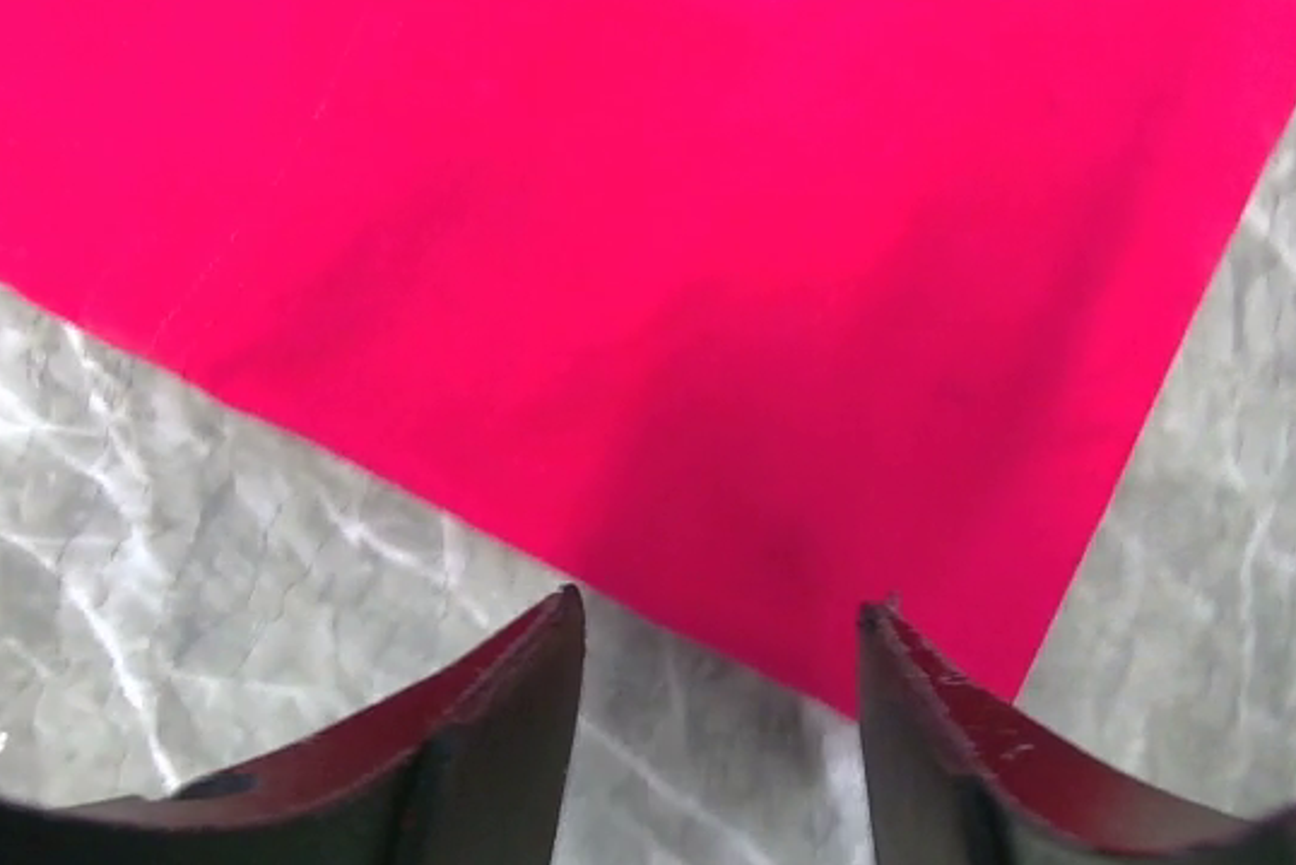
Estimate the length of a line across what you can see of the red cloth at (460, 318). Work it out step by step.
Physical size: about 23.9 cm
Opposite edges: (66, 318), (1188, 318)
Size in the image = 1188 - 66 = 1122 px
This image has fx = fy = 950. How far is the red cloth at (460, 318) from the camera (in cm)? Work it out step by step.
Distance from the camera = focal length * physical size / size in the image = 950 * 23.9 / 1122 = 20.2 cm
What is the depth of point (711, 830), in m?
0.199
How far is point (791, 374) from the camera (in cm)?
19.4
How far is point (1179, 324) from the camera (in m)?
0.202
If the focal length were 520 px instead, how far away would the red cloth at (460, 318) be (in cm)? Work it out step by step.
Distance from the camera = focal length * physical size / size in the image = 520 * 23.9 / 1122 = 11.1 cm
